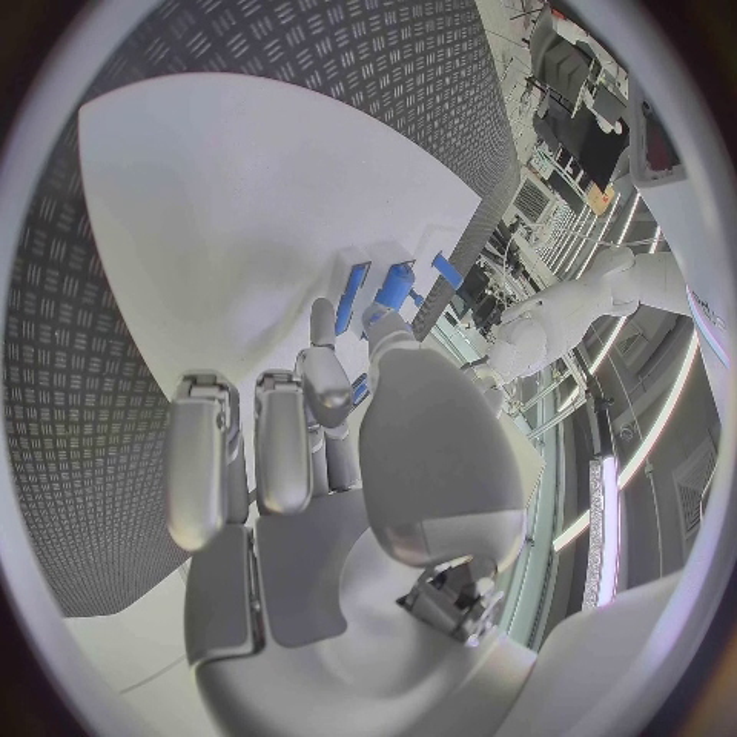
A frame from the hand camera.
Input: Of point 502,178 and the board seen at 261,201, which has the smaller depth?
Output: board seen at 261,201
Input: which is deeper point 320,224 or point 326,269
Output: point 326,269
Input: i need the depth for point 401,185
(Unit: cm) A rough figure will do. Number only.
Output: 12
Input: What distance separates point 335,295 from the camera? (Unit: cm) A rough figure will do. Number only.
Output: 14
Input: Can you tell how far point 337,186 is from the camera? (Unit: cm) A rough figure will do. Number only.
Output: 9
